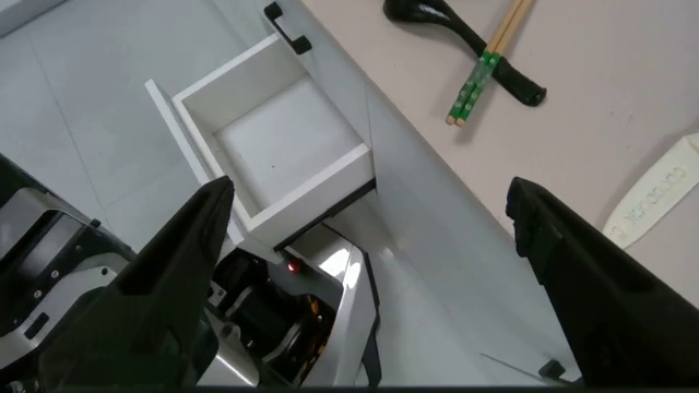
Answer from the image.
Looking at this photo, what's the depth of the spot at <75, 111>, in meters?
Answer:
1.346m.
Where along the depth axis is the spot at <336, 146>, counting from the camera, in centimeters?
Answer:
75.2cm.
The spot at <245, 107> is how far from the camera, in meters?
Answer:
0.795m.
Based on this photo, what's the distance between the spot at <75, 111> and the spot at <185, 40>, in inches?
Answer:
20.3in.
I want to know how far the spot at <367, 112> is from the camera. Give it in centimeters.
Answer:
44.5cm.
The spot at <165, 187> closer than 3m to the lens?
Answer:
Yes.
